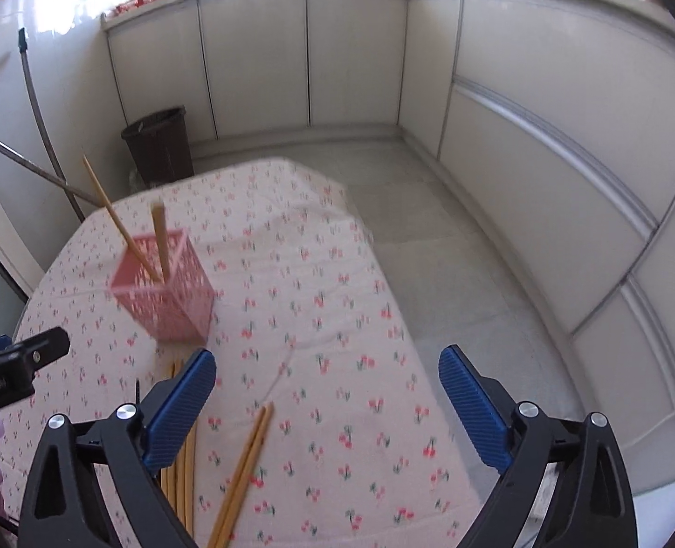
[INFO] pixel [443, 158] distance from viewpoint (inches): 35.0
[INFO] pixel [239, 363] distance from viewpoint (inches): 10.5
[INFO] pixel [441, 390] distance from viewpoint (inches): 19.8
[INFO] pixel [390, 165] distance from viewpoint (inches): 42.0
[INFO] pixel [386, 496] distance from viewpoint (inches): 7.3
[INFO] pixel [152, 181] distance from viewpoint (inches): 33.2
